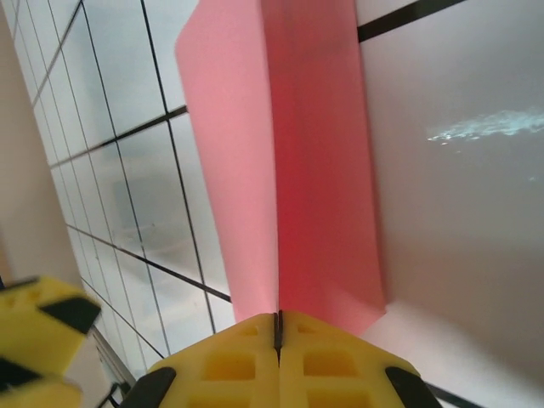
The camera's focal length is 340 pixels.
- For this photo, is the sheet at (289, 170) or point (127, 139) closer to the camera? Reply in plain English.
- The sheet at (289, 170) is nearer.
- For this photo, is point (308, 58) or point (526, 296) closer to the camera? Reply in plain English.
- Point (526, 296) is nearer.
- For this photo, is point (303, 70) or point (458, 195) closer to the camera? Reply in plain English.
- Point (458, 195) is nearer.
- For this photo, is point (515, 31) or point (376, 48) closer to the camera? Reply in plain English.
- Point (515, 31) is nearer.
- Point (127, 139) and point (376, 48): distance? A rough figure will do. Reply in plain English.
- Looks like 8 inches.
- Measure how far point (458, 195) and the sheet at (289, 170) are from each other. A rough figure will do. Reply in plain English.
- Looks like 2 inches.
